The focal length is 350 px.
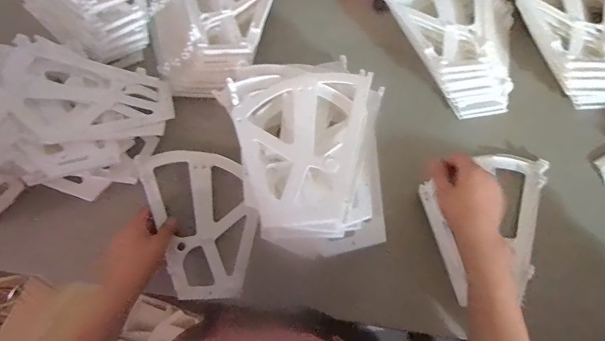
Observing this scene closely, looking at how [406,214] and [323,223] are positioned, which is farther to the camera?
[406,214]

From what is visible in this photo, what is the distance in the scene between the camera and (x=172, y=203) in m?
0.592

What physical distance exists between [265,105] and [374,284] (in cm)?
39.8

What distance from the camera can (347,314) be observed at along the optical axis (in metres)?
0.666

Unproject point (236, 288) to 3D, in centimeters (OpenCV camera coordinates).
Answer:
(-10.8, 19.3, 56.7)

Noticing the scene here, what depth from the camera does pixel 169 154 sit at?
0.614 m

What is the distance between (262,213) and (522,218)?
456mm

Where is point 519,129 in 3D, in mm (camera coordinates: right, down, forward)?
(523, -98, 835)

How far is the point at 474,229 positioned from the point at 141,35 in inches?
26.67

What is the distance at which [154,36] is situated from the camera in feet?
2.319

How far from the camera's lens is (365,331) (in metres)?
0.477

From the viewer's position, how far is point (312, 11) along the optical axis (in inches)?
30.08

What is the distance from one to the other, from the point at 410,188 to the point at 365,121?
0.791ft

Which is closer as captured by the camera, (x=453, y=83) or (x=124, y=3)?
(x=453, y=83)

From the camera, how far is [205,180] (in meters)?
0.611

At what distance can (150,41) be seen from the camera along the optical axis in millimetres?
704

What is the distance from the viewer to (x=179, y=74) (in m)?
0.647

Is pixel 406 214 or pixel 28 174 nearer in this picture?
pixel 28 174

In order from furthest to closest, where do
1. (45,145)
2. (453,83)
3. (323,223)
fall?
(453,83) > (45,145) > (323,223)

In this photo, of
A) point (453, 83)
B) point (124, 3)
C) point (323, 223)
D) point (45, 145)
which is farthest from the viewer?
point (124, 3)

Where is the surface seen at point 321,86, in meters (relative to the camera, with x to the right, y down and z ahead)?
(0.029, -0.131, 0.538)

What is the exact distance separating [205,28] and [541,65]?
2.178 feet

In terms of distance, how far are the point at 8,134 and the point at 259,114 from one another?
0.354 m
